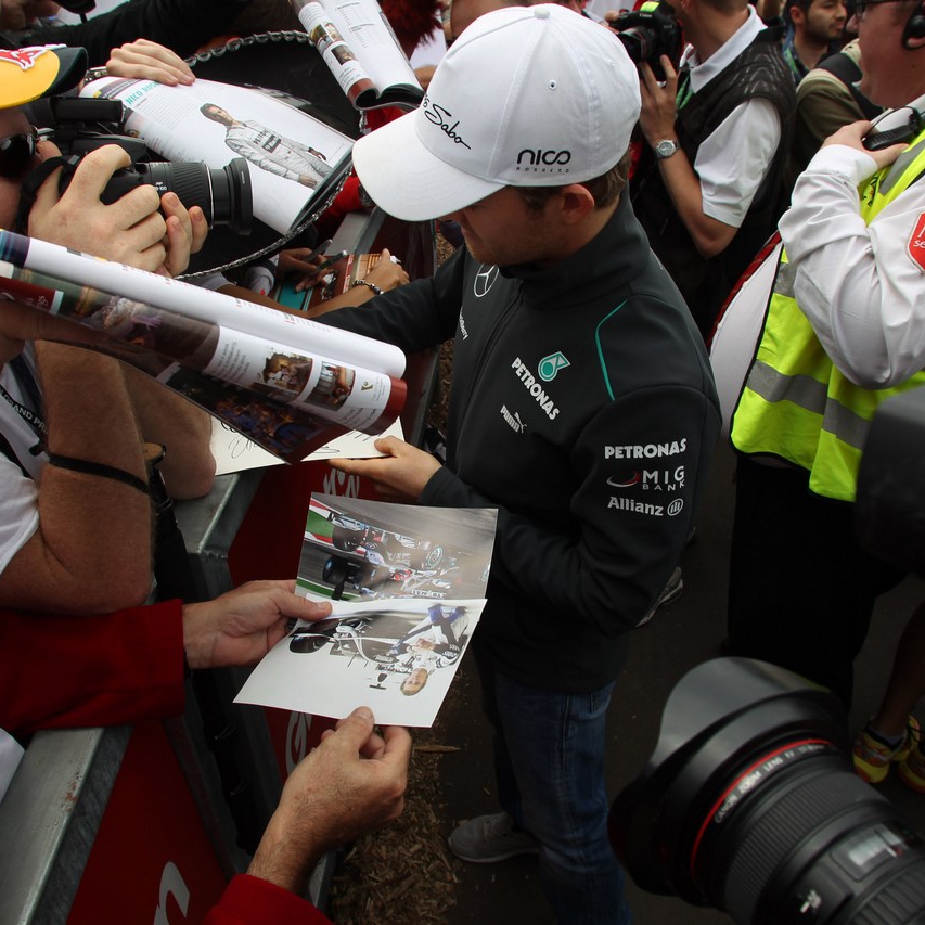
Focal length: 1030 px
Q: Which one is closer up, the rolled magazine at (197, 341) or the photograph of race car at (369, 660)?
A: The rolled magazine.
